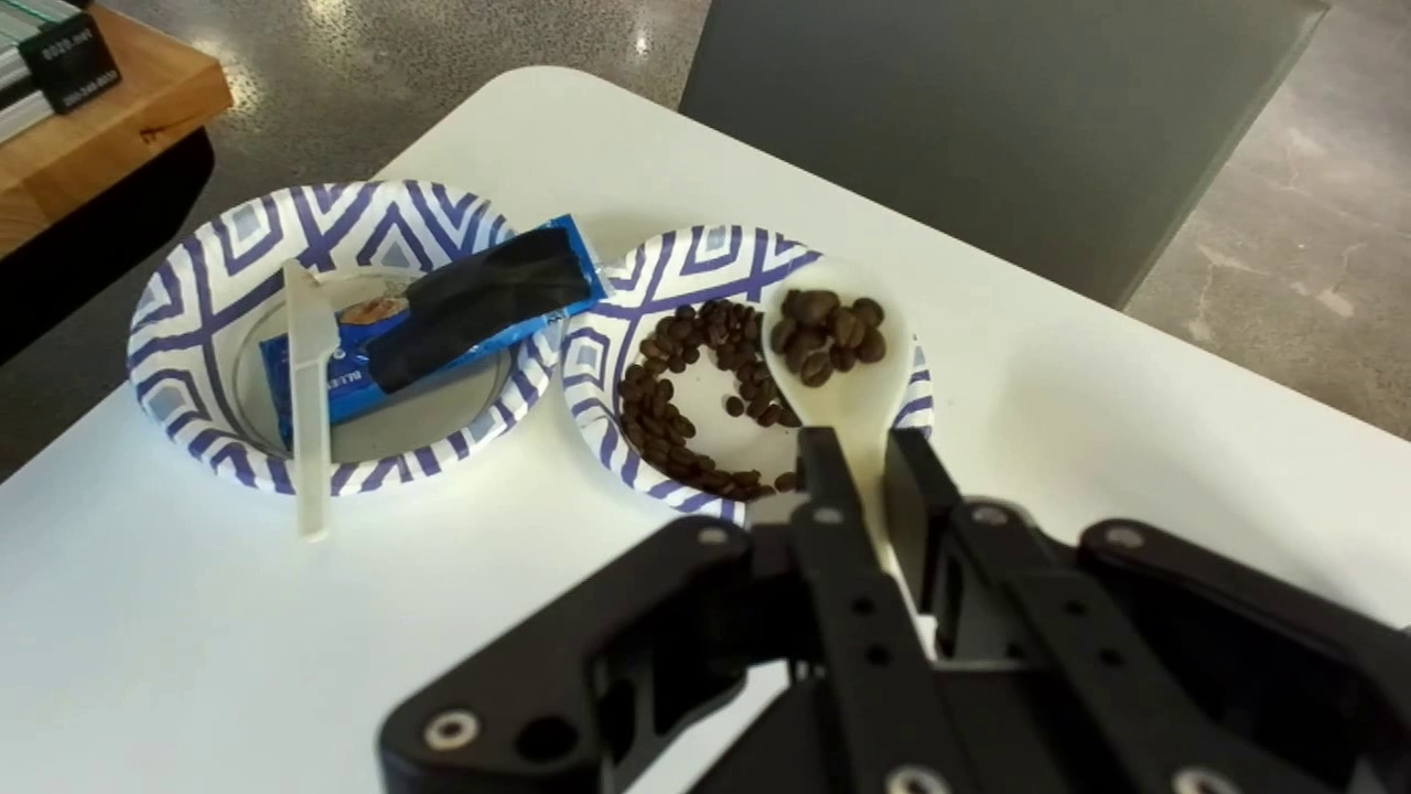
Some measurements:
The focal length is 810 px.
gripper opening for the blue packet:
38 mm
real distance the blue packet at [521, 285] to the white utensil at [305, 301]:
88 mm
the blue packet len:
106 mm
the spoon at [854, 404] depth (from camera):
184 mm
